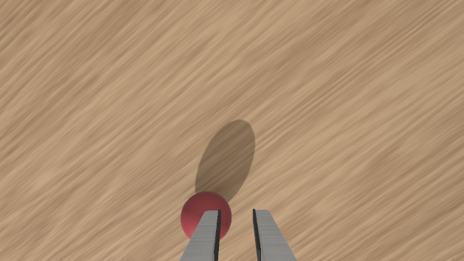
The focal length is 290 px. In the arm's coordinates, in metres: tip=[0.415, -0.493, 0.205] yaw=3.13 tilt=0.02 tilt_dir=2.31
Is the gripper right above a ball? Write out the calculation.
Ball: pixel (202, 205)
Where the gripper would land: (233, 137)
Error right in the picture ≈ -0.024 m
Error up in the picture ≈ -0.042 m
Picture right, in the arm's axes = (cos(yaw), sin(yaw)) = (cos(3.13), sin(3.13)) = (-1.000, 0.012)
Picture up, in the arm's axes = (-sin(yaw), cos(yaw)) = (-0.012, -1.000)
Move = error right × picture right + error up × picture up = -0.024 × (-1.000, 0.012) + (-0.042) × (-0.012, -1.000) = (0.025, 0.042) m
Goal = tip + move = (0.415, -0.493) + (0.025, 0.042) = (0.440, -0.451) m
Distance to move = √(0.025² + 0.042²) = 0.049 m
Lined up (within 0.02 m)? 0.049 ≥ 0.02, so no
